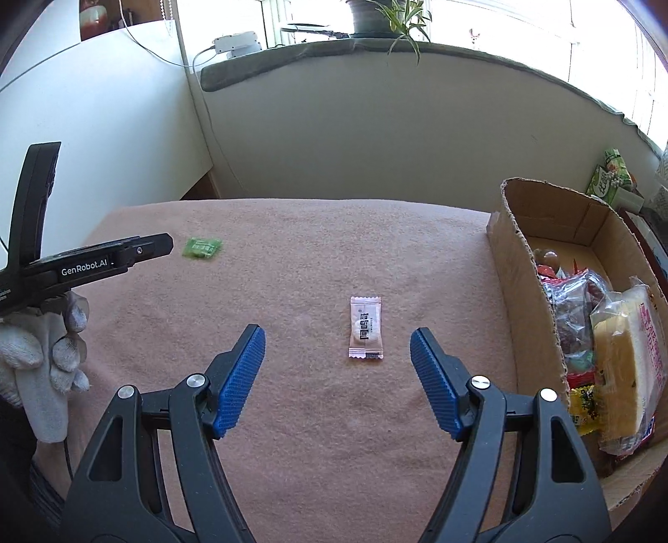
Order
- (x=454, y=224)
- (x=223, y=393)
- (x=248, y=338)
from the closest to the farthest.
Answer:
(x=223, y=393), (x=248, y=338), (x=454, y=224)

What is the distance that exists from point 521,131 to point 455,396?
681mm

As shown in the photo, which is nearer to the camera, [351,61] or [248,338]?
[248,338]

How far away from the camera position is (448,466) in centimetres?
10.3

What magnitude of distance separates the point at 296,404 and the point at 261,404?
2.3 centimetres

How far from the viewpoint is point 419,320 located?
6.82 inches

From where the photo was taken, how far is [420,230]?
0.233 metres

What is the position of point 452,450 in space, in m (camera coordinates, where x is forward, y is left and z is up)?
(0.109, -0.068, -0.109)

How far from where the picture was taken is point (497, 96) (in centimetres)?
41.1

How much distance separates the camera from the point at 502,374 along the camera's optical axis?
135mm

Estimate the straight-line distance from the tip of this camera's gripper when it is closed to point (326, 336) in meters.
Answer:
0.047

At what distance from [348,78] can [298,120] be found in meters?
0.167

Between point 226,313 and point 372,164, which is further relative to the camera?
point 372,164

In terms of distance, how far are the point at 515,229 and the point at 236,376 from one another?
17.8cm

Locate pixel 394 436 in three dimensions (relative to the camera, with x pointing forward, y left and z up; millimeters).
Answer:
(122, -34, -100)

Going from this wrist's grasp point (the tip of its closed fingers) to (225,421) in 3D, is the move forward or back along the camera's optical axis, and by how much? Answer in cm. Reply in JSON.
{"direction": "back", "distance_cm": 6.4}

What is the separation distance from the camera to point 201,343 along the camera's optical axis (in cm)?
17.5

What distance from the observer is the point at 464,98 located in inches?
17.47

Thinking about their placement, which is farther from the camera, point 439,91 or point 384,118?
point 384,118

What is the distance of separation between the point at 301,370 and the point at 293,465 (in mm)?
65

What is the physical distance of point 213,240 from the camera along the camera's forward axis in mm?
254

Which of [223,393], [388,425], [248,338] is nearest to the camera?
[223,393]

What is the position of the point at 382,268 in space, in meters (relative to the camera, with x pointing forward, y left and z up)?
(0.208, -0.038, -0.004)

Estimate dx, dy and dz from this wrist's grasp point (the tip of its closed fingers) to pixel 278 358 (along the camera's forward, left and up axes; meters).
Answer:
(0.036, 0.040, -0.028)

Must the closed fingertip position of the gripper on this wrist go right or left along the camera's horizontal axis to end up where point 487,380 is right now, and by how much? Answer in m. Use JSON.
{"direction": "right", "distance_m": 0.051}

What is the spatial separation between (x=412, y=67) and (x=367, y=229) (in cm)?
45.4

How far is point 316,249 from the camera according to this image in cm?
23.2
